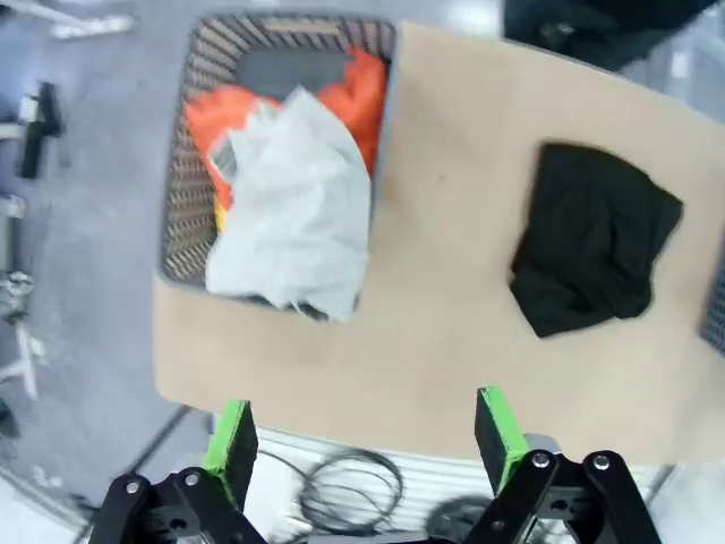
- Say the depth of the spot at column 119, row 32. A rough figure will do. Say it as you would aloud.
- one hundred thirty-one centimetres
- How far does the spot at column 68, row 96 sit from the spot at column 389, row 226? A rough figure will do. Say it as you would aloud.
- one hundred eighty centimetres
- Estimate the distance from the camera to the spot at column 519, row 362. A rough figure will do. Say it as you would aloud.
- fifty-three centimetres
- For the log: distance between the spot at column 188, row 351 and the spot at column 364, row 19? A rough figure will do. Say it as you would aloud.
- fifty-one centimetres
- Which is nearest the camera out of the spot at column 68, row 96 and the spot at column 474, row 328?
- the spot at column 474, row 328
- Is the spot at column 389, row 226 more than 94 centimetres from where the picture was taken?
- no
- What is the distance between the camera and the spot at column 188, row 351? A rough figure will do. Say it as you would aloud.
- fifty-nine centimetres
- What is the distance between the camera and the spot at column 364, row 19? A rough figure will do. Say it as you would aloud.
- thirty-three centimetres
